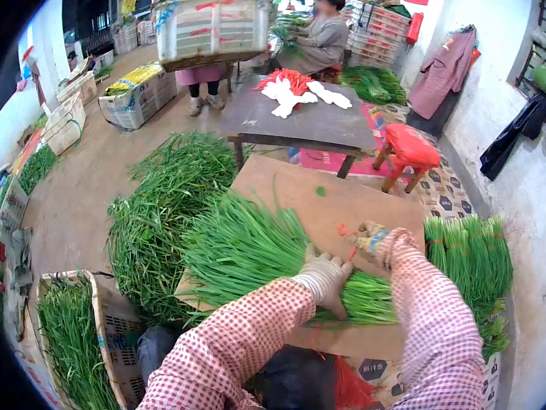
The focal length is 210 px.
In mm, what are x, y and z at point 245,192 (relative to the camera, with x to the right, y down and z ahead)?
(-76, -34, 583)

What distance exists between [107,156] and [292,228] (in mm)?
1770

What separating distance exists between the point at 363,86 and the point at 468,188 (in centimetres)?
140.0

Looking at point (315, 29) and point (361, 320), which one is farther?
point (315, 29)

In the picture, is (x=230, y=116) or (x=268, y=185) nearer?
(x=268, y=185)

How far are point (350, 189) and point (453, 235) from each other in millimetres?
656

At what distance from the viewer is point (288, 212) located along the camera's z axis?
546mm

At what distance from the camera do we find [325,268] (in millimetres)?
376

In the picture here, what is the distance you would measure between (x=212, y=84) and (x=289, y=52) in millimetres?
671

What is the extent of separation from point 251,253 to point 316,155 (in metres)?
0.929

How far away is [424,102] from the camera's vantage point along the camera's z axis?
1314 millimetres

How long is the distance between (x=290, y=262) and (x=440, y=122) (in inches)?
74.05

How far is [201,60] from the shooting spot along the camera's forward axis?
990 mm

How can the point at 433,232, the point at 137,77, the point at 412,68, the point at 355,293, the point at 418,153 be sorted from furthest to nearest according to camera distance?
the point at 412,68
the point at 137,77
the point at 418,153
the point at 433,232
the point at 355,293

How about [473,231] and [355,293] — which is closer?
[355,293]

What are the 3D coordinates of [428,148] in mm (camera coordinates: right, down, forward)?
(784, -290, 818)

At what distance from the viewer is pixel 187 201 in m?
0.906

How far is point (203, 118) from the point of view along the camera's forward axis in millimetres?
1481

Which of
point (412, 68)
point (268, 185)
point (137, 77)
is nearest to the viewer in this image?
point (268, 185)

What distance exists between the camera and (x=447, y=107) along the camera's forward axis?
1.179m

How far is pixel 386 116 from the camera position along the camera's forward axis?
160.6 cm

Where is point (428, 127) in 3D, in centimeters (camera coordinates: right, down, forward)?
(143.4, -72.3, 145.6)

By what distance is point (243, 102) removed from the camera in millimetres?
836
